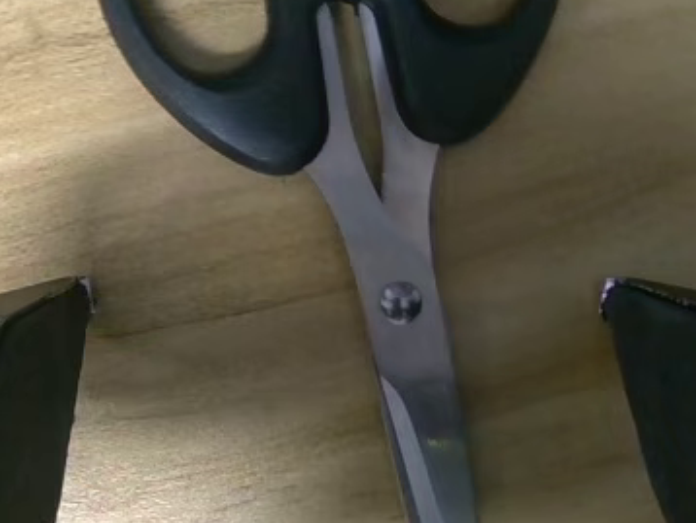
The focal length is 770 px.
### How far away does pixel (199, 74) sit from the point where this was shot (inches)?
4.1 in

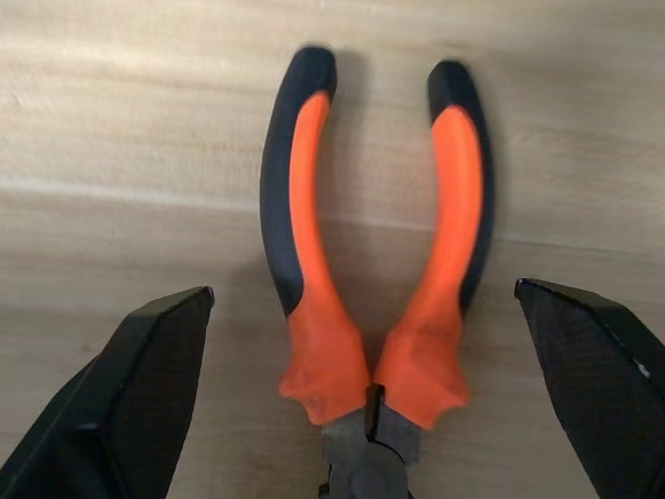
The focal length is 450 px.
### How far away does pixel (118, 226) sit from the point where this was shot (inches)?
4.6 in

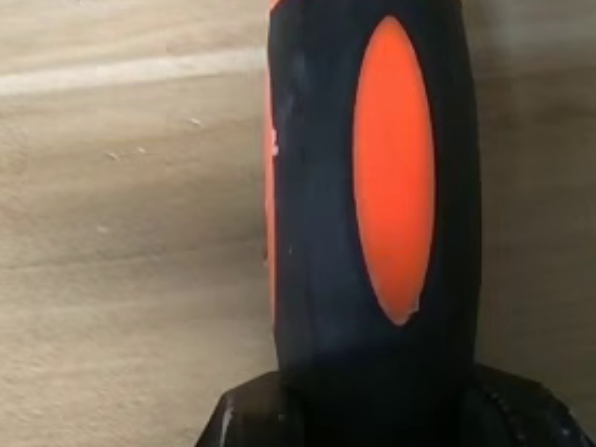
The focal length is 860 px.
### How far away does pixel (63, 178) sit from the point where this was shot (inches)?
4.8 in

